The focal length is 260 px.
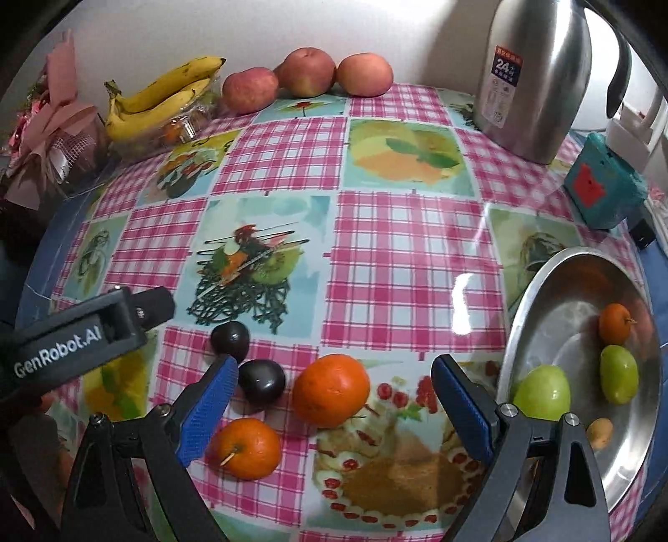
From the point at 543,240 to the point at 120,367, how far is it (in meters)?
0.378

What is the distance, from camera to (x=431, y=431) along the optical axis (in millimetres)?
123

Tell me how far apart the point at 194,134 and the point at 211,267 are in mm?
234

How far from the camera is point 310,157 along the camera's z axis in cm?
21.5

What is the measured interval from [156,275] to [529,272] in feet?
1.000

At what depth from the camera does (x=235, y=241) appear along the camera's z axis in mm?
188

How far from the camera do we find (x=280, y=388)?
13.0 centimetres

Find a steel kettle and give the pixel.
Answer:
(539, 79)

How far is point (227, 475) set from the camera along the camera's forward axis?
120 millimetres

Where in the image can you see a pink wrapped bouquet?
(54,125)

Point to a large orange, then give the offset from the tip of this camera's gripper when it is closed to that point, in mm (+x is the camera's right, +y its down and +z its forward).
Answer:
[331, 390], offset (-2, 9, -23)

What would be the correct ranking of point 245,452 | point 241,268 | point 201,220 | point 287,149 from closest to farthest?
1. point 245,452
2. point 241,268
3. point 201,220
4. point 287,149

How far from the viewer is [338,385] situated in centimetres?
10.7

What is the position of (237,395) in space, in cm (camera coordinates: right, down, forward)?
(-6.0, 6.8, 14.3)

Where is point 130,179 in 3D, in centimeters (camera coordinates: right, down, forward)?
(-29.2, -15.5, 25.8)

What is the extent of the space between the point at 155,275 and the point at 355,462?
21.0 centimetres

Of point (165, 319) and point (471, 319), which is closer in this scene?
point (165, 319)

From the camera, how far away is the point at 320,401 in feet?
0.344

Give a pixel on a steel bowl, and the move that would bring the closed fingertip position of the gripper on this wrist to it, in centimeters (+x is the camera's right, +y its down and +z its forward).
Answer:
[539, 288], offset (12.1, -3.6, -1.4)

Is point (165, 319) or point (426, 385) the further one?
point (426, 385)

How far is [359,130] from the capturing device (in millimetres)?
227

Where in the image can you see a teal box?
[601,188]
